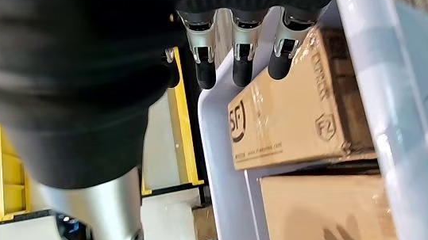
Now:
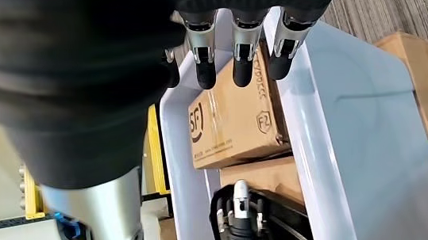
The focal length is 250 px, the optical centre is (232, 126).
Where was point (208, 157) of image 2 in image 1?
[251, 159]
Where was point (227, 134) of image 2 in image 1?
[275, 137]
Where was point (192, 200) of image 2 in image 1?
[233, 201]
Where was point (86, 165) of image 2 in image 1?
on the gripper
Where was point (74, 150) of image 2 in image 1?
on the gripper
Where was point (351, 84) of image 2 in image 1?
out of view
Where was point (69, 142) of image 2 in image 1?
on the gripper
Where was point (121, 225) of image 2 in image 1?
on the gripper
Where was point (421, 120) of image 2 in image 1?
out of view
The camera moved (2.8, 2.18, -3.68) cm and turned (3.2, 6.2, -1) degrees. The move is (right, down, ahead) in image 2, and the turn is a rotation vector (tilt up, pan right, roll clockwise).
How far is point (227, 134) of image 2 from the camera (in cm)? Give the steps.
Match in image 1: (275, 137)
Lens distortion: small
With the camera's turn undone = (275, 137) rotated by (-3.2, -6.2, 1) degrees = (247, 151)
Shift in x = 247 - 227 = 20 px
Pixels from centre = 247 - 232 = 15 px
Depth = (focal length * move right - pixels from centre * move ahead) / shift = (250 * 2.8 - 15 * (-3.68)) / 20 = (700 - (-55.2)) / 20 = 755.2 / 20 = 37.8 cm
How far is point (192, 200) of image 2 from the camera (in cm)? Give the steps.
Match in image 1: (233, 201)
Lens distortion: small
With the camera's turn undone = (233, 201) rotated by (-3.2, -6.2, 1) degrees = (204, 217)
Shift in y = 217 - 200 = 17 px
Pixels from centre = 217 - 126 = 91 px
Depth = (focal length * move down - pixels from centre * move ahead) / shift = (250 * 2.18 - 91 * (-3.68)) / 17 = (545 - (-334.88)) / 17 = 879.88 / 17 = 51.8 cm
